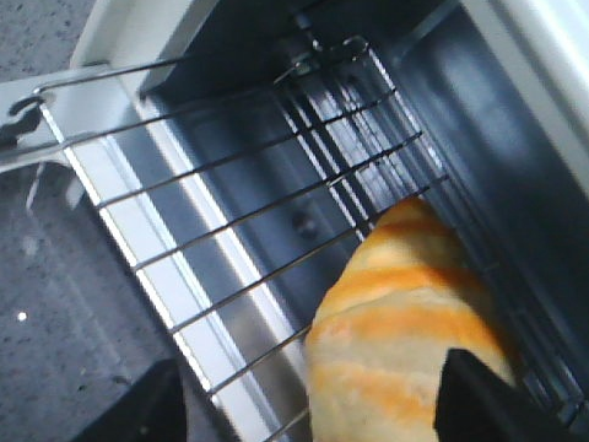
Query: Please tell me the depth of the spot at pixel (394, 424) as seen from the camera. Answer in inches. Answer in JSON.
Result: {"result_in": 7.2}
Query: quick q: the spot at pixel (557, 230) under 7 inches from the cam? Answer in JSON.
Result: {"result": false}
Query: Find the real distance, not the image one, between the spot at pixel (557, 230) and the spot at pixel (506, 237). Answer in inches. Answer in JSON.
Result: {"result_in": 1.2}
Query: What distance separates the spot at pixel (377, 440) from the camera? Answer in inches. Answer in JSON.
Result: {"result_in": 7.1}
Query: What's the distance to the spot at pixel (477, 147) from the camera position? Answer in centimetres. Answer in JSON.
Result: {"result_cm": 34.6}
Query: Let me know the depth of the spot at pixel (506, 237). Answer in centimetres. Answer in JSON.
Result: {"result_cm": 35.3}
